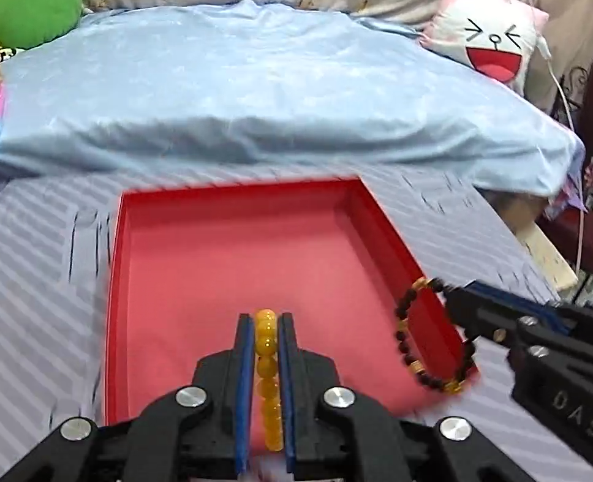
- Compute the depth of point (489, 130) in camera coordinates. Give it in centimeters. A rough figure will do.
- 63 centimeters or so.
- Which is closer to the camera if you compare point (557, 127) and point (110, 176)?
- Point (110, 176) is closest.
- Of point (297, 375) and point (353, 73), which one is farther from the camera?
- Point (353, 73), I'd say.
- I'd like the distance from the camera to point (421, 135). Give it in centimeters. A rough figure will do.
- Depth: 59 centimeters.
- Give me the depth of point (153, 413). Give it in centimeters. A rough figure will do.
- The camera is 6 centimeters from point (153, 413).
